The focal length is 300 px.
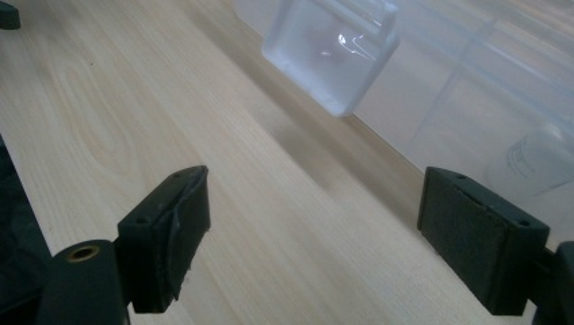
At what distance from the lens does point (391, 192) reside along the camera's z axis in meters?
0.187

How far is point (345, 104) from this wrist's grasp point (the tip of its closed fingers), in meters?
0.056

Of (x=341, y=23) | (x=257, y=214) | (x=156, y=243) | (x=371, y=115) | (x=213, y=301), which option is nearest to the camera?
(x=156, y=243)

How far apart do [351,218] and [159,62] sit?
0.654 ft

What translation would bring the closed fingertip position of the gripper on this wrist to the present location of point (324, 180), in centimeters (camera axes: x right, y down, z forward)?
(1.6, 0.6, 8.1)

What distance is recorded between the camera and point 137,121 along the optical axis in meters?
0.222

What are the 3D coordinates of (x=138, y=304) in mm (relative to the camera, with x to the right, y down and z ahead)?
(-34, 33, 68)

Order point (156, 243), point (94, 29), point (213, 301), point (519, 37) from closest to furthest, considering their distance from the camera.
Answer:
1. point (156, 243)
2. point (213, 301)
3. point (519, 37)
4. point (94, 29)

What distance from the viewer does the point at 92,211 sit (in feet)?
0.631

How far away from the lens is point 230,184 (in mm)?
196

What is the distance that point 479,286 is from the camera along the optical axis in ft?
0.240

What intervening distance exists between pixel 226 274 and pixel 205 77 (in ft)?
0.498

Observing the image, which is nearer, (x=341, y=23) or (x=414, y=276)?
(x=341, y=23)

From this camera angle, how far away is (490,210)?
7.0cm

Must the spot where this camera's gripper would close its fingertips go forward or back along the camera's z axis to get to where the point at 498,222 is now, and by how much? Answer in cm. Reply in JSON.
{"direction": "back", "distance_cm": 4.5}

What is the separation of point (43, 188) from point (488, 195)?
0.253 meters

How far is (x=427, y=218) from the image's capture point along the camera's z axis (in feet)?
0.312

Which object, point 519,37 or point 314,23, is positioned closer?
point 314,23

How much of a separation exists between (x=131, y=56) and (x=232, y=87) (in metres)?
0.098

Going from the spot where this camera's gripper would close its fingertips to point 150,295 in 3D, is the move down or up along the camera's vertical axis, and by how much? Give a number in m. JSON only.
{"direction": "down", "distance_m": 0.024}

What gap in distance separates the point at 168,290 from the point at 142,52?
24.2cm

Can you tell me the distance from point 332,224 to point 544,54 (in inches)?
8.57

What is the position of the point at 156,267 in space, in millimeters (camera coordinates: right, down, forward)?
(-29, 24, 66)

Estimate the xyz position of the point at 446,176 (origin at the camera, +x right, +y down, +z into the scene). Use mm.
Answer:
(47, 4, 86)

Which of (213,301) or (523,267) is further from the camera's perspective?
(213,301)

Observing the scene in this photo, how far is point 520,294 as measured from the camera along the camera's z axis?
0.223 feet

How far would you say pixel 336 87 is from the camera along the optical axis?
0.500ft
